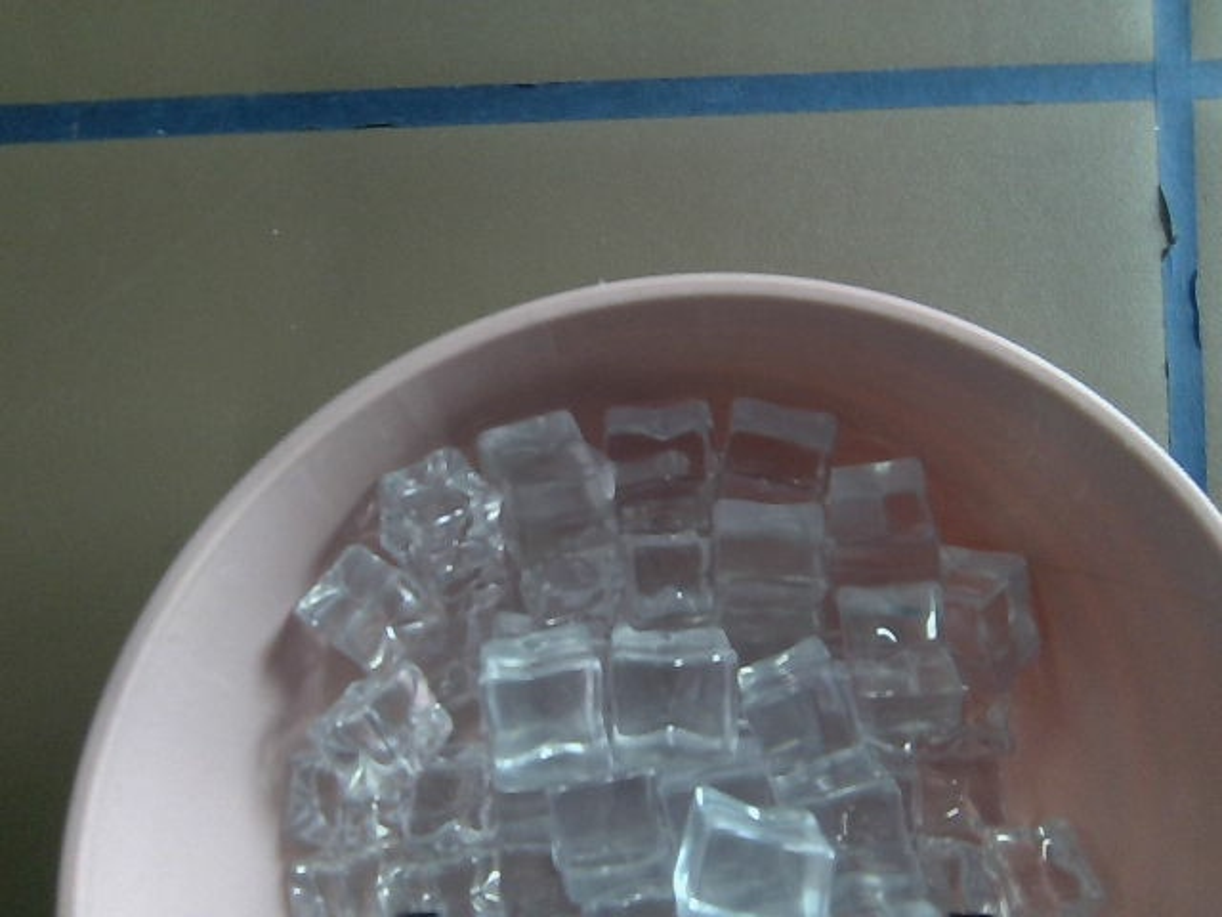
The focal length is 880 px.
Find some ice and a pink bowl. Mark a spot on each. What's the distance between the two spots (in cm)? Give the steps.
Ice: at (749, 860), depth ≈ 17.2 cm
Pink bowl: at (1041, 472), depth ≈ 15.8 cm
Difference across the image ≈ 9.1 cm
Depth difference = 17.2 - 15.8 = 1.4 cm
Distance = √(difference across the image² + depth difference²) = √(9.1² + 1.4²) = 9.2 cm
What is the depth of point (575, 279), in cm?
23.1
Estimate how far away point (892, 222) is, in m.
0.232
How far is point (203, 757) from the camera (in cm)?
16.0
